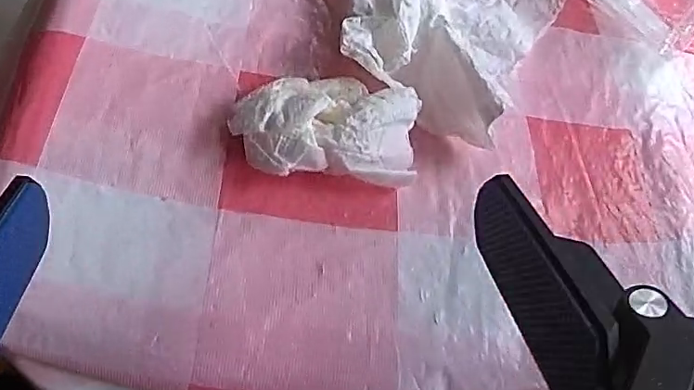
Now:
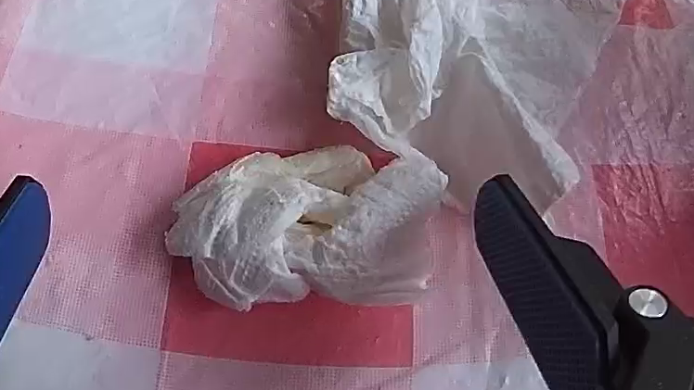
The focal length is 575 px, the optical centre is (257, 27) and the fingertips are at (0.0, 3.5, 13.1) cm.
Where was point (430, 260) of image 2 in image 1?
[409, 157]
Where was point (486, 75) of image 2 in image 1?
[451, 39]
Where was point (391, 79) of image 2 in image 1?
[383, 36]
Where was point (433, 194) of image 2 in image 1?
[412, 108]
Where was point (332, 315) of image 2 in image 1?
[342, 187]
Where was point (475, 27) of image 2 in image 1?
[443, 9]
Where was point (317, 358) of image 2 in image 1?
[331, 220]
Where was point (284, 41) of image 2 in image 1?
[304, 11]
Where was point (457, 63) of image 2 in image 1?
[430, 31]
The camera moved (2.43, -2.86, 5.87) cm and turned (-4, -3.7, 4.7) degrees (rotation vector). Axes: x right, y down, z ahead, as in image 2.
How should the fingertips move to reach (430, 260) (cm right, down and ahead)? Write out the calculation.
Match in image 1: (409, 157)
Lens distortion: too large to triangulate
Depth ≈ 11.5 cm
Right of the camera ≈ 3.8 cm
Down from the camera ≈ 5.2 cm
Offset = (right, down, depth) − fingertips = (3.8, 5.2, 11.5) − (0.0, 3.5, 13.1) = (3.8, 1.7, -1.6) cm
Would closing now pinch that exact spot? maybe
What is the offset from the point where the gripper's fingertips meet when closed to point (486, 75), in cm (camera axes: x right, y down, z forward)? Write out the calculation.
Match in image 1: (451, 39)
Lens distortion: small
Without the rotation = (451, 39) rotated by (4, 3.7, -4.7) degrees = (492, -19)
Disparity in y = -19 − 75 = -94 px
Pixels from centre = -19 − 27 = -46 px
Depth = (focal length × move down − pixels from centre × move ahead) ÷ disparity = (575 × (-2.86) − (-46) × 5.87) ÷ (-94) = (-1644.5 − (-270.02)) ÷ (-94) = -1374.48 ÷ (-94) = 14.6 cm
Right of the camera ≈ 6.2 cm
Down from the camera ≈ 1.3 cm
Offset = (right, down, depth) − fingertips = (6.2, 1.3, 14.6) − (0.0, 3.5, 13.1) = (6.2, -2.2, 1.5) cm
Would closing now pinch that exact spot? no
